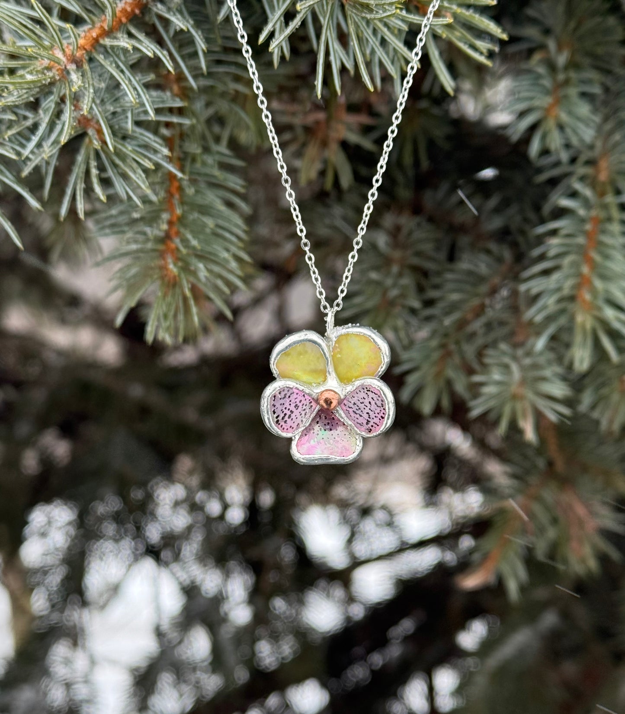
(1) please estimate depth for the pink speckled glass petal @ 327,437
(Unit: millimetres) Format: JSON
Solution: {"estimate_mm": 191}
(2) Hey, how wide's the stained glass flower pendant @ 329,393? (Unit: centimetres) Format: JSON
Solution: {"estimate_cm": 2.5}
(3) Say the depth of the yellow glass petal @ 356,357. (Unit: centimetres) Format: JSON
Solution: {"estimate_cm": 19.4}
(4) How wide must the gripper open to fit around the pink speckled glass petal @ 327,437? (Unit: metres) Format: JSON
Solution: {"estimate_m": 0.011}
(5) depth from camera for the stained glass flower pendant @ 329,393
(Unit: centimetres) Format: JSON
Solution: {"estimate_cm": 19.4}
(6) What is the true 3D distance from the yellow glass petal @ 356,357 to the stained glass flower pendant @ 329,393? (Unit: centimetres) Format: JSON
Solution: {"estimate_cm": 0.8}
